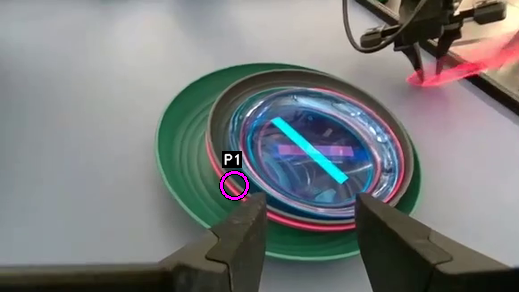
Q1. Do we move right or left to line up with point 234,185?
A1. left

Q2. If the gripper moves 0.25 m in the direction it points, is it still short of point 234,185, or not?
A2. no

